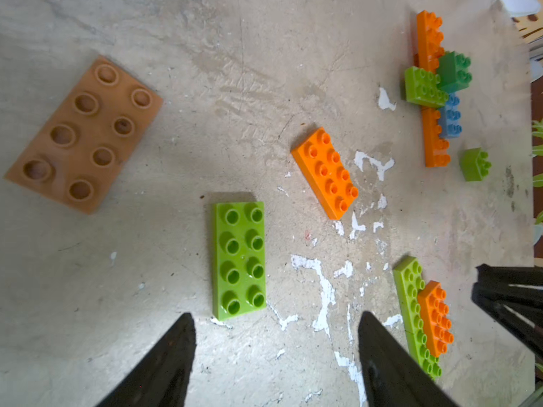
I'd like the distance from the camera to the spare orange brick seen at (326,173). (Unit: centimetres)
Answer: I'd estimate 18 centimetres.
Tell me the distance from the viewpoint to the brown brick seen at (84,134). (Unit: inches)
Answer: Maybe 4 inches.
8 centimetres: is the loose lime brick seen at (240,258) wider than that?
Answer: No.
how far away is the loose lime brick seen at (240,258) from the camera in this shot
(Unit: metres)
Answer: 0.15 metres or so.
